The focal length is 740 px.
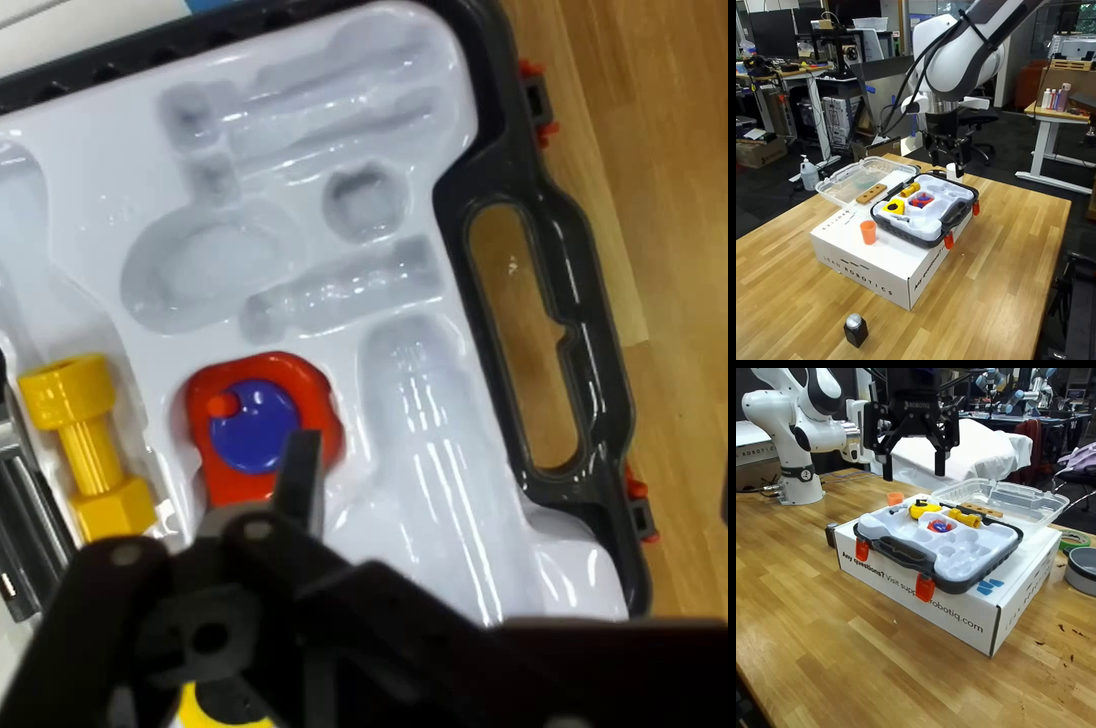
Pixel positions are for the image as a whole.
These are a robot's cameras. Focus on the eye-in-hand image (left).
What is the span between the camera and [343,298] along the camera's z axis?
0.264 metres

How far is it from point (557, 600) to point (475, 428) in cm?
7.2

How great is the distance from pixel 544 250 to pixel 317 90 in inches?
3.82

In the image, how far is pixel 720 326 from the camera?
0.430 m

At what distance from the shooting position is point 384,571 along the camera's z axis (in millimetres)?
98

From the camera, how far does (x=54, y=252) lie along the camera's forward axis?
252mm

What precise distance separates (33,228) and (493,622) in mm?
239

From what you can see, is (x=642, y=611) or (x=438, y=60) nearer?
(x=438, y=60)

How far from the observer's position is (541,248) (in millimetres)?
266

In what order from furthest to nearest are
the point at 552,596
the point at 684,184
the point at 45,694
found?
the point at 684,184 > the point at 552,596 > the point at 45,694

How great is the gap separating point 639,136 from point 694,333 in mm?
119

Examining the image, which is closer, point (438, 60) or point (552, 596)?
point (438, 60)

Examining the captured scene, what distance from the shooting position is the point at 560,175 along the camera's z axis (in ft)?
1.342

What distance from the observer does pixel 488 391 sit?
270 millimetres

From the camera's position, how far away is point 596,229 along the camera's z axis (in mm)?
416

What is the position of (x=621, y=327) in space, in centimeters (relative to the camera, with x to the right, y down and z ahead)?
(15.1, -2.2, 42.9)

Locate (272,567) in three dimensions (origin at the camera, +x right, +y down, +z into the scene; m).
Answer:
(-0.013, 0.029, 0.106)
